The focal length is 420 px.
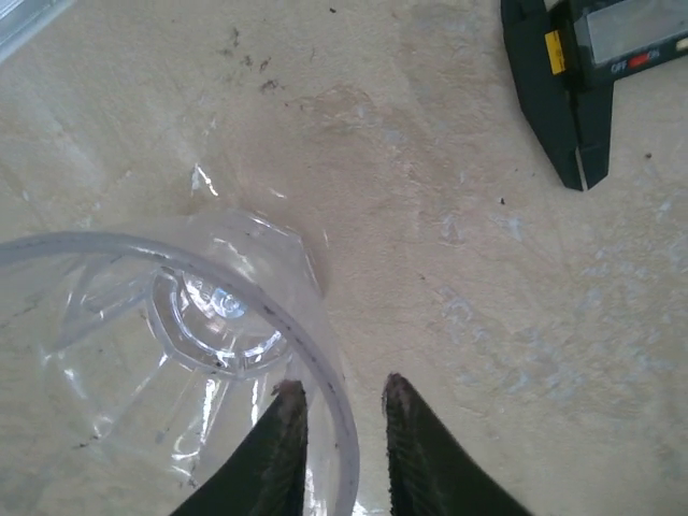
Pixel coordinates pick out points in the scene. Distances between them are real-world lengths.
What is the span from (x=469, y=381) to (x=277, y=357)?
7.5 centimetres

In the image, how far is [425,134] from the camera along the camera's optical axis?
0.475 feet

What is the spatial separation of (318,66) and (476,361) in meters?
0.123

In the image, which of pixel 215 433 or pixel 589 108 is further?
pixel 215 433

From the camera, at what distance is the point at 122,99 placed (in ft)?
0.468

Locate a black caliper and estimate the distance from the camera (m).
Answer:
[570, 75], 0.133 m

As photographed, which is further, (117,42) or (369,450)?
(369,450)

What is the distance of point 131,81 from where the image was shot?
14.1 cm

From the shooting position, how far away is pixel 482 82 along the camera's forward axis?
0.141m

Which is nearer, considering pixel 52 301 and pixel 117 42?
pixel 117 42

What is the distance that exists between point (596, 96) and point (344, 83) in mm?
82

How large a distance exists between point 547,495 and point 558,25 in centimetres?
17.9

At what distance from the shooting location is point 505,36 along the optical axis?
134 mm

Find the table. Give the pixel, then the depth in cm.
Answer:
[484,324], 15.9 cm

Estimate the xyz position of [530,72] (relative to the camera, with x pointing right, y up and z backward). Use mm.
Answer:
(62, 59, -134)

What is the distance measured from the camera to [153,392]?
0.556 feet

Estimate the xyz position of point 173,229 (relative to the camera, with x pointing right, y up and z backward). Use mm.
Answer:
(-60, 9, -151)

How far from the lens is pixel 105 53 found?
0.140 meters

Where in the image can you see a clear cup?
(162,324)

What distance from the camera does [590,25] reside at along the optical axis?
0.123 m
